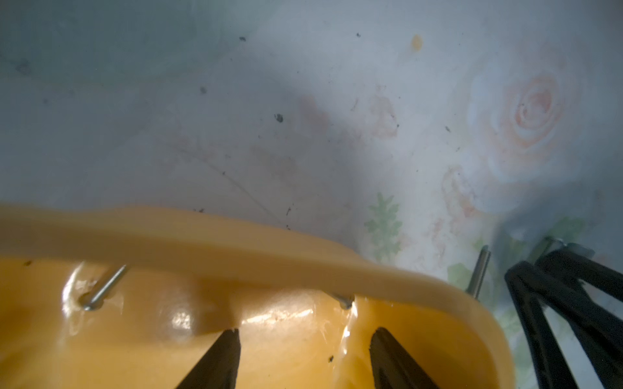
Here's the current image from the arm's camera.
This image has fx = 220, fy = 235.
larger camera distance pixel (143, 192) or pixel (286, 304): pixel (286, 304)
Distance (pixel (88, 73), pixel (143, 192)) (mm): 40
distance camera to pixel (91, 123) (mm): 77
